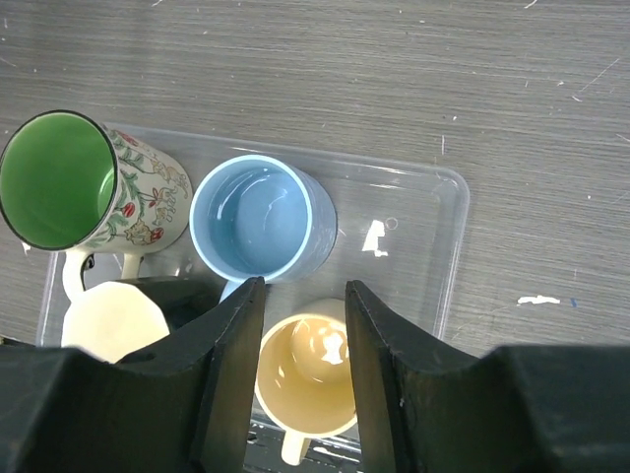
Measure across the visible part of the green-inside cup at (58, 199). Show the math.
True size ≈ 10.0 cm
Edges: (58, 110), (58, 249)
Size in the image = 249 - 110 = 139 px
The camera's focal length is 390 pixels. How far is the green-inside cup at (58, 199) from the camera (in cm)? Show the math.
Depth = focal length × true size / size in the image = 390 × 10.0 / 139 = 28.1 cm
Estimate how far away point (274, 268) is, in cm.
34.9
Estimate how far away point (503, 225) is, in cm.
32.0
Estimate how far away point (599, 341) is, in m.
0.304
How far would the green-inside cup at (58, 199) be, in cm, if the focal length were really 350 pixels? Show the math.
Depth = focal length × true size / size in the image = 350 × 10.0 / 139 = 25.2 cm
